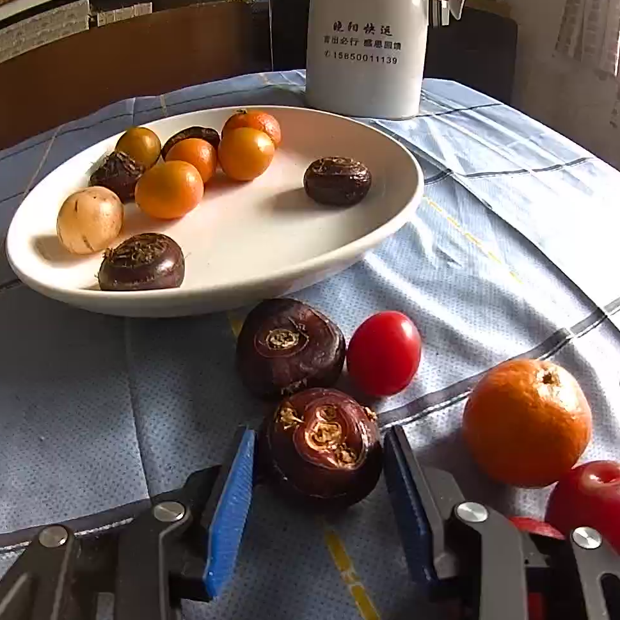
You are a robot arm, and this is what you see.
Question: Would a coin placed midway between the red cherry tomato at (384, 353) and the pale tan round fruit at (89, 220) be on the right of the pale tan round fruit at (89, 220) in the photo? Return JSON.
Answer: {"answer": "yes"}

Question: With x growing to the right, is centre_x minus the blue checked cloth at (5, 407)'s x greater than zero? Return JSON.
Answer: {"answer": "yes"}

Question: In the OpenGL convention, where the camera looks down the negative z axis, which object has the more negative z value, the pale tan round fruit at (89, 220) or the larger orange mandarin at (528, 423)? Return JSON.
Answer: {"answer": "the pale tan round fruit"}

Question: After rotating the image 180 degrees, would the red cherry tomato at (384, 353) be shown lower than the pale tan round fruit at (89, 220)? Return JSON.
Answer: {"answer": "no"}

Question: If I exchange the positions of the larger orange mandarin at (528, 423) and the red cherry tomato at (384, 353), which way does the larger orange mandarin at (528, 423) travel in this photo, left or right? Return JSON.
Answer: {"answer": "left"}

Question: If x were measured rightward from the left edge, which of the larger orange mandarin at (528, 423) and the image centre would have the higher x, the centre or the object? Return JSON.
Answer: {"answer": "the object"}

